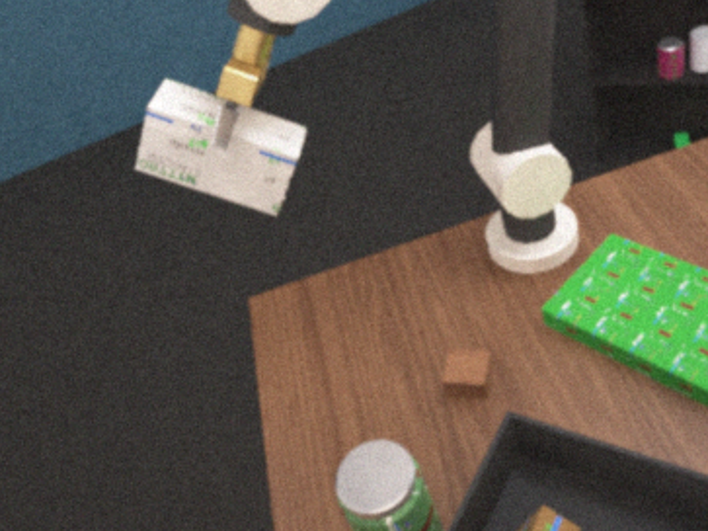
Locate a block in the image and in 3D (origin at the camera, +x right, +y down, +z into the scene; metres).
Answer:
[469, 373], at (0.143, 0.133, 0.962)

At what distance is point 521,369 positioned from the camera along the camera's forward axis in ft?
3.216

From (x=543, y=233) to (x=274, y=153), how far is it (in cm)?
42.2

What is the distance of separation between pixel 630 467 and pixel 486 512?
0.159 m

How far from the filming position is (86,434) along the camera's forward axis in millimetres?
2399

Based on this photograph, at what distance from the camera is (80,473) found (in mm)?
2295

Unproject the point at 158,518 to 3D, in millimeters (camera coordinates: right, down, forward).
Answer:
(-508, 656, 2109)

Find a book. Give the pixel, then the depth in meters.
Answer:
(668, 319), 0.933 meters

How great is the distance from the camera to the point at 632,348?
918 millimetres

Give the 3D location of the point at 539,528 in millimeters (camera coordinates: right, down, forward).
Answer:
(172, 241, 729)

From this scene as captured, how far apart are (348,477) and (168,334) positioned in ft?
6.365

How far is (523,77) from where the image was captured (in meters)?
0.913

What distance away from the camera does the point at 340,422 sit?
1003 millimetres

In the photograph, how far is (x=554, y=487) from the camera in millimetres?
855

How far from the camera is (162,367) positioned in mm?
2512
